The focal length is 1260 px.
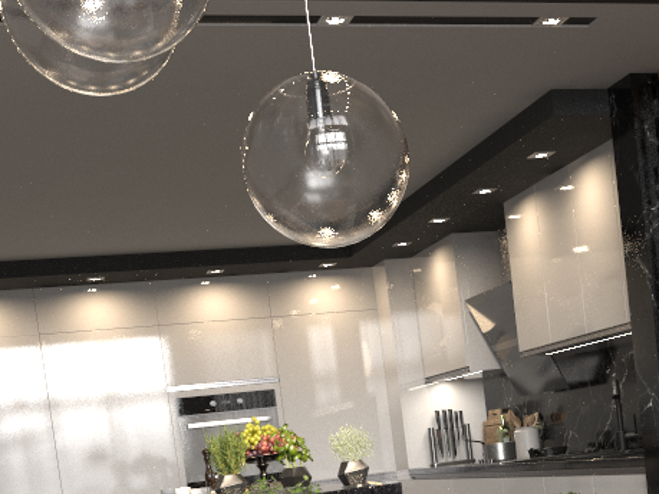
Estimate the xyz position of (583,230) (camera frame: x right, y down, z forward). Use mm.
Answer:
(1193, -88, 6027)

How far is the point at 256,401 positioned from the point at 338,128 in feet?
22.5

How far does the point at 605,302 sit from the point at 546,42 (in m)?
1.59

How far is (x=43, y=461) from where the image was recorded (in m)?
8.15

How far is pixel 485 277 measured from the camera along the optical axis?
25.7ft

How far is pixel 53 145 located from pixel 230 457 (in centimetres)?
141

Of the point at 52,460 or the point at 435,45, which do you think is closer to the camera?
the point at 435,45

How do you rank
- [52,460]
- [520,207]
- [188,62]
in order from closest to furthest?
[188,62] → [520,207] → [52,460]

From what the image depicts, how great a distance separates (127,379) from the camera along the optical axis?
8.36 meters

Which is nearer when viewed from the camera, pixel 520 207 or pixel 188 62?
pixel 188 62

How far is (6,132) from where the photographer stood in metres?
5.18

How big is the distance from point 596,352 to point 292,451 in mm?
2203

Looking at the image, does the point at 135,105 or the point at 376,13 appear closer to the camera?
the point at 376,13

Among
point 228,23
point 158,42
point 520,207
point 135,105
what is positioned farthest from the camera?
point 520,207

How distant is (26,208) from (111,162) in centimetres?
93

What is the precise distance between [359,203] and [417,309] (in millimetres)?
6799

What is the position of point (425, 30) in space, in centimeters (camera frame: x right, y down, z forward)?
(33, -69, 441)

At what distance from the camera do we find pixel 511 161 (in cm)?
600

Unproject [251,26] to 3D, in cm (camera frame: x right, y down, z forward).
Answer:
(-23, -66, 424)

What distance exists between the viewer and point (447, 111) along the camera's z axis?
214 inches

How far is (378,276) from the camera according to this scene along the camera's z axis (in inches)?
345

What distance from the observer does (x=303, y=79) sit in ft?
6.04

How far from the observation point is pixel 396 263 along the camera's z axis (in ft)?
28.3
